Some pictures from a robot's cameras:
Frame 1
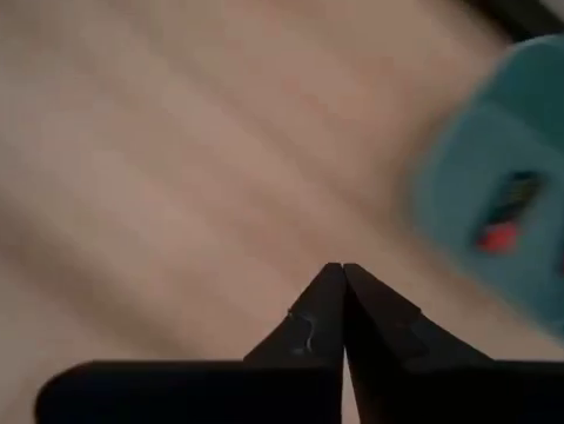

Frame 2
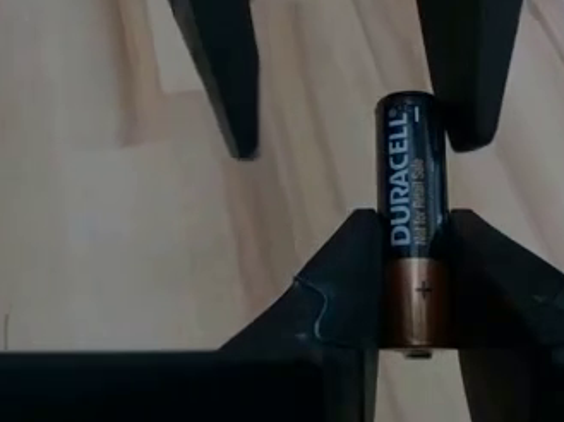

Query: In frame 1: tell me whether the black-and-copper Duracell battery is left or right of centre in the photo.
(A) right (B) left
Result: (A) right
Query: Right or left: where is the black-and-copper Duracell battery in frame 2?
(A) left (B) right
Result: (B) right
